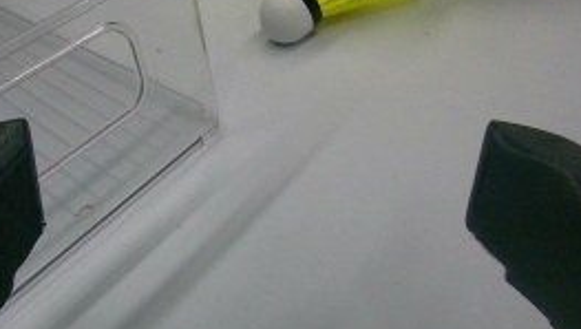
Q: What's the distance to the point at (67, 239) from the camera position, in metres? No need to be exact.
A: 0.16 metres.
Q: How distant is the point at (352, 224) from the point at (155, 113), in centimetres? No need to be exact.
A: 10 centimetres.
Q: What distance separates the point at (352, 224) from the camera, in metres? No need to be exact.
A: 0.16 metres.
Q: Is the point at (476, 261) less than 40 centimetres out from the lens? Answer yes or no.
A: Yes.
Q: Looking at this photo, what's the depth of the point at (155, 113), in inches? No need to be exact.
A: 8 inches.
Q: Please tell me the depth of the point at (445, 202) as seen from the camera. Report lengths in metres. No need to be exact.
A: 0.17 metres.
